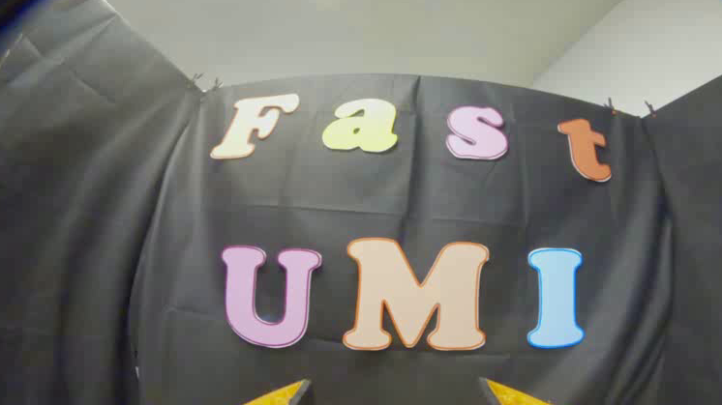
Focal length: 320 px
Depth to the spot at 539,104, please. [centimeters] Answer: 89.6 cm
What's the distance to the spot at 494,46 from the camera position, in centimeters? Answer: 195.2 cm
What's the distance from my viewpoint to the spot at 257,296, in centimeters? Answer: 74.0 cm
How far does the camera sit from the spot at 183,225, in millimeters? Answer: 860 mm
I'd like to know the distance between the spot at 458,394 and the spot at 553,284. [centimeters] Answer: 39.5 cm
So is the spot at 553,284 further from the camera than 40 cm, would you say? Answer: yes
